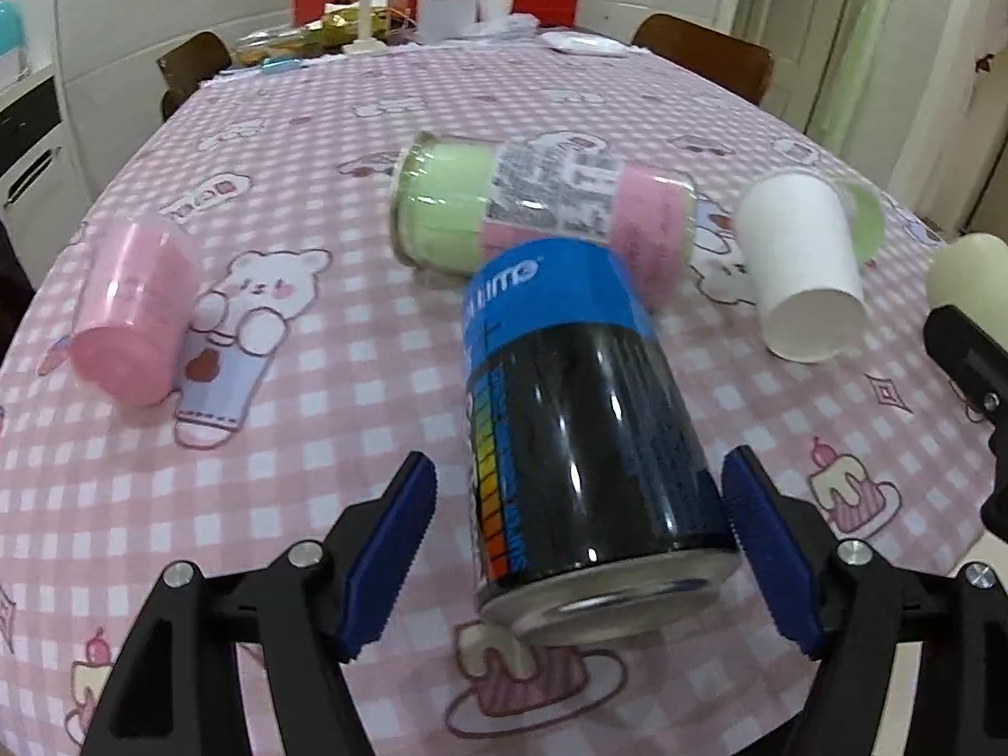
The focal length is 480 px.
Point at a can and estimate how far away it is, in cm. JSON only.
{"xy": [600, 522], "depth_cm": 9.1}
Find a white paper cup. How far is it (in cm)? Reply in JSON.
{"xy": [790, 224], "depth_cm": 21.5}
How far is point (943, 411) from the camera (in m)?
0.211
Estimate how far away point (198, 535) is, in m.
0.117
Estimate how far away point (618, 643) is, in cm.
12.2
